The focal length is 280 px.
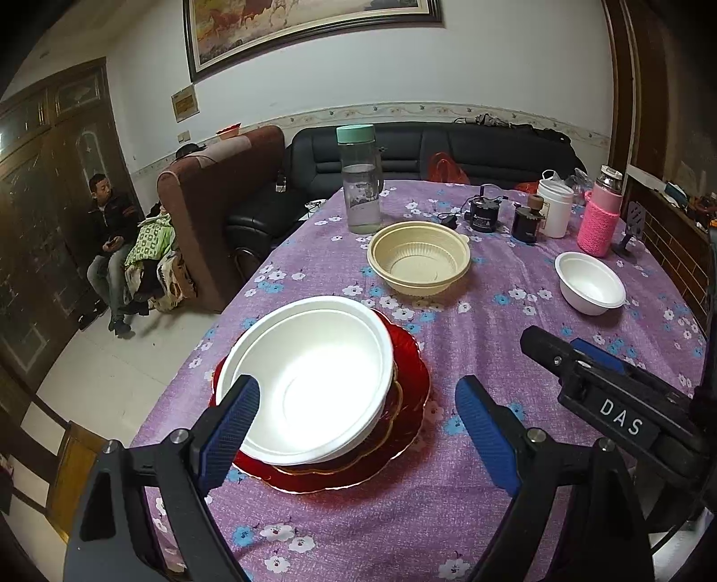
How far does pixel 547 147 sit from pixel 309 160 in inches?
56.86

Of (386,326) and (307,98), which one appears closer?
(386,326)

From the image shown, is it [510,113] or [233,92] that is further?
[233,92]

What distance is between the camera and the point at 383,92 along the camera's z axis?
1.37 metres

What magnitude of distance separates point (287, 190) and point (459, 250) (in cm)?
142.8

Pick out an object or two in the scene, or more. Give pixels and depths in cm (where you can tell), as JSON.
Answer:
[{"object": "seated man", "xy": [110, 242]}, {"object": "red glass plate", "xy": [412, 385]}, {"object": "small white bowl", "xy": [589, 282], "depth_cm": 33.9}, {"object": "pink-sleeved bottle", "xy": [601, 215]}, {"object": "purple floral cloth", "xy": [493, 323], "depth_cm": 32.4}, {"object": "small amber plate", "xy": [395, 403], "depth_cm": 23.0}]

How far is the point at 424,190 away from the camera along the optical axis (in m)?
0.68

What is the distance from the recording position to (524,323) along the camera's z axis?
0.32 meters

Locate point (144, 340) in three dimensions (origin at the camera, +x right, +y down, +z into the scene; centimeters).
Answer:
(-145.4, 26.7, 144.8)

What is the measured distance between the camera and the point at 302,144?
1.50 meters

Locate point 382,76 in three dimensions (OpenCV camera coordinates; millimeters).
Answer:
(154, -1405, 1291)

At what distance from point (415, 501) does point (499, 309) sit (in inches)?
10.49

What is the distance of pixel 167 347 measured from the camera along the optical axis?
4.558ft

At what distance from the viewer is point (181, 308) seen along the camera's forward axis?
1.64 metres

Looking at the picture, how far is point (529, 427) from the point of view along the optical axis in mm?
218

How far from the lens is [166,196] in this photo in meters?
1.02

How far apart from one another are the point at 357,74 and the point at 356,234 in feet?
5.01

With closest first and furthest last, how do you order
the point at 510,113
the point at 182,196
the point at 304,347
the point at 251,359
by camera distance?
the point at 251,359 < the point at 304,347 < the point at 182,196 < the point at 510,113
